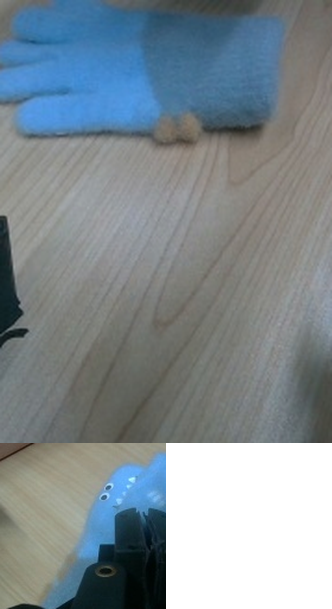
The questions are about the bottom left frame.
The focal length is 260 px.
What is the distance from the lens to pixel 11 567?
0.765 ft

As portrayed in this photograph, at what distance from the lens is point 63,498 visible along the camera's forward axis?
27.4 centimetres

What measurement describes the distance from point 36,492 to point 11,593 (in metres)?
0.113

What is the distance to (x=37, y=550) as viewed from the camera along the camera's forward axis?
0.788ft

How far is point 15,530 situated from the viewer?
0.847ft

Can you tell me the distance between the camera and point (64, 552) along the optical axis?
234 mm

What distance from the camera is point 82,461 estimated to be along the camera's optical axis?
1.008 ft

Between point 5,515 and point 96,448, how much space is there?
0.137 m

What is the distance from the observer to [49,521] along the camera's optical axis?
0.846 ft

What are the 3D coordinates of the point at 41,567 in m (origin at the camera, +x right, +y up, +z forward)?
(-0.034, -0.036, 0.228)

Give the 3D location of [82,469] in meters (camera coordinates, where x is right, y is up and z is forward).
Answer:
(0.000, 0.065, 0.298)

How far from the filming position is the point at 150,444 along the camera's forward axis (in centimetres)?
31.0

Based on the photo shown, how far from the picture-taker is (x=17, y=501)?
0.925 ft

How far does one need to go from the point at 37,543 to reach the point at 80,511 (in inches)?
2.04

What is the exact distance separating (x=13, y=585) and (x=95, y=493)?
120 mm

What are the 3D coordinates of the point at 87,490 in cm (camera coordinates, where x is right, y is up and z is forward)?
(0.5, 3.7, 27.6)
